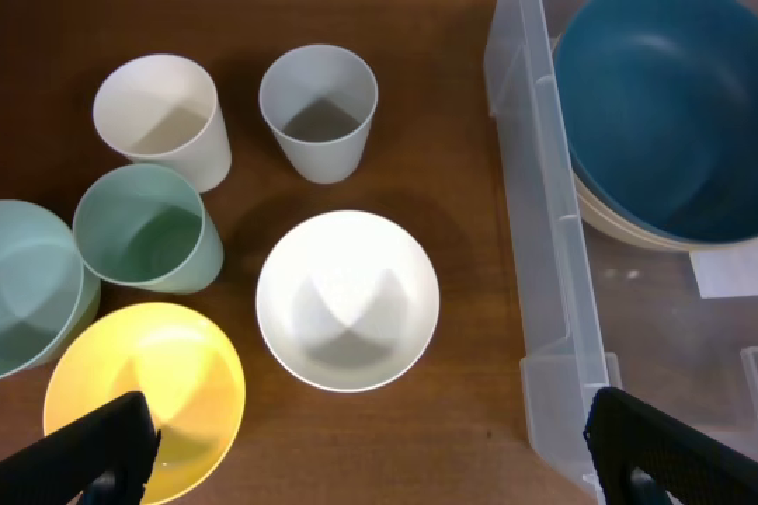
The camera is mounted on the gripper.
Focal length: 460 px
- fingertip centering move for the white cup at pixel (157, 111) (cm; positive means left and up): (16, 2)
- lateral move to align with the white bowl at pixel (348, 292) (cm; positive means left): 2
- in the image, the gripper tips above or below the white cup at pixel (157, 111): below
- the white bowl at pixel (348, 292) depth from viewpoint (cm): 34
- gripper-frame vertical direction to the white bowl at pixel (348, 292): down
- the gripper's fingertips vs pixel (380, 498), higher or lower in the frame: higher
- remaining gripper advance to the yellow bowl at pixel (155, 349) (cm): 19
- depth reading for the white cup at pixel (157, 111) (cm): 33
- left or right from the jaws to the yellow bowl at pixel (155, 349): left
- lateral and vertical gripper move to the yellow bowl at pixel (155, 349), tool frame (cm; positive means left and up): (16, -13)
